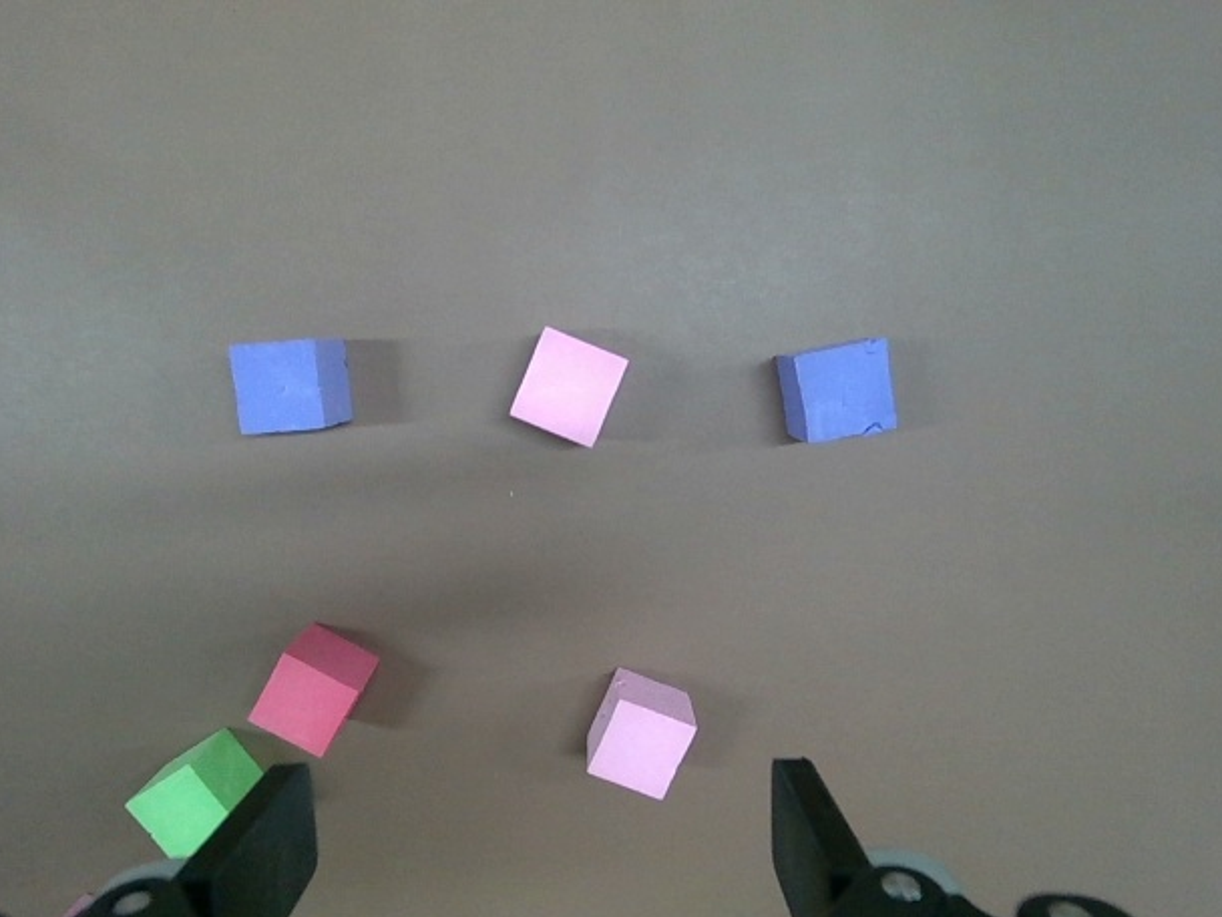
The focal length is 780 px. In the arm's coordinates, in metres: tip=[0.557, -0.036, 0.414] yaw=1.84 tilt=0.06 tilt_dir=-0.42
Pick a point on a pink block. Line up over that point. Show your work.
Pink block: pixel (642, 735)
Going straight down, the gripper lands at: (594, 477)
Gap right in the picture ≈ 0.033 m
Gap up in the picture ≈ -0.174 m
Picture right, in the arm's axes = (cos(yaw), sin(yaw)) = (cos(1.84), sin(1.84)) = (-0.266, 0.964)
Picture up, in the arm's axes = (-sin(yaw), cos(yaw)) = (-0.964, -0.266)
Move = gap right × picture right + gap up × picture up = 0.033 × (-0.266, 0.964) + (-0.174) × (-0.964, -0.266) = (0.159, 0.078) m
Target = tip + move = (0.557, -0.036) + (0.159, 0.078) = (0.716, 0.042) m
Length of the move = √(0.159² + 0.078²) = 0.177 m
Already lined up (within 0.02 m)? 0.177 ≥ 0.02, so no
